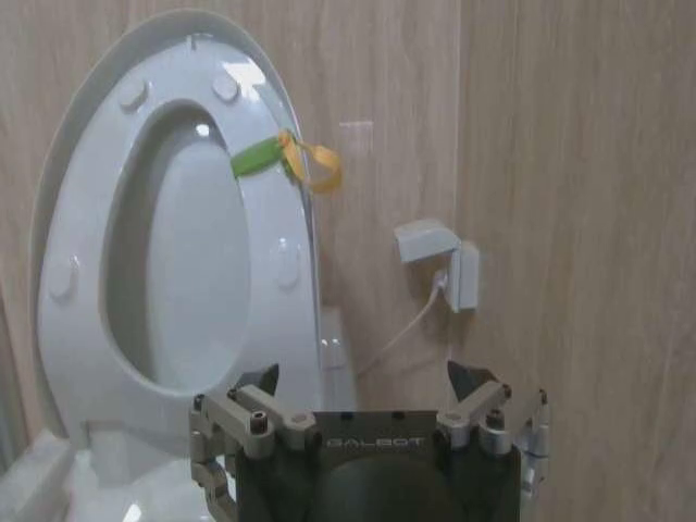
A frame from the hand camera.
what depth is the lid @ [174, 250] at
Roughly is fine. I'd estimate 21 inches.
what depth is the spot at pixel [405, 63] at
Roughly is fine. I'd estimate 31 inches.
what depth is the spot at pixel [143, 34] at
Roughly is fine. I'd estimate 21 inches.
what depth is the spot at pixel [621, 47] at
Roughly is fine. I'd estimate 13 inches.
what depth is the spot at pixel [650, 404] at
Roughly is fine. I'd estimate 12 inches.
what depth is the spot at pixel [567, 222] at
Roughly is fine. I'd estimate 16 inches.
